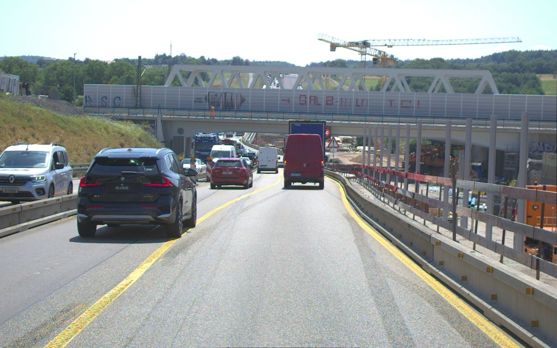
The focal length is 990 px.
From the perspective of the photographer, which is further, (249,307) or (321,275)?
(321,275)

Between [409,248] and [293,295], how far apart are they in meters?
5.95

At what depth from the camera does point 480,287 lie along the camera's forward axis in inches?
422

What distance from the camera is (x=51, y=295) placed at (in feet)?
34.6

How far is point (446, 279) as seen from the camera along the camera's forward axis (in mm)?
12394

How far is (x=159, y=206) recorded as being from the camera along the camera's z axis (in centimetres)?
1656

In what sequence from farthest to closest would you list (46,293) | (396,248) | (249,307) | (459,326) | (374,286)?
(396,248), (374,286), (46,293), (249,307), (459,326)

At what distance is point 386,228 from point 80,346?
13.5 m

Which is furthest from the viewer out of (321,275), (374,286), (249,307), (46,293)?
(321,275)

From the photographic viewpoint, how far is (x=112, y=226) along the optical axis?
653 inches

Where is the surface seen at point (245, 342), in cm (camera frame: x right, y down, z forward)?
(-25, 139, 808)

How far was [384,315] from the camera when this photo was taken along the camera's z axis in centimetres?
964

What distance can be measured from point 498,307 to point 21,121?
6984 centimetres

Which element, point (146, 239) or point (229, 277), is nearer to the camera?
point (229, 277)

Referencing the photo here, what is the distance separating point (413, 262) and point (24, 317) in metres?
6.76

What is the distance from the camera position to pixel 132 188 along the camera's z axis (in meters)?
16.6

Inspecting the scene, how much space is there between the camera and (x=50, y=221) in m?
20.7

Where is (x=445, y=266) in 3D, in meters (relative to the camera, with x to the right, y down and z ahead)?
(2.16, 1.22, 12.70)

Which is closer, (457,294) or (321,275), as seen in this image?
(457,294)

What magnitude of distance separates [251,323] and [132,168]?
8713mm

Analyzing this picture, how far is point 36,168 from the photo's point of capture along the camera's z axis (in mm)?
27828

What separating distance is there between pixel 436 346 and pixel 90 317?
10.5 feet

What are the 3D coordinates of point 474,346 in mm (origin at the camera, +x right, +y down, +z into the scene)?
(1584, 1406, 7973)
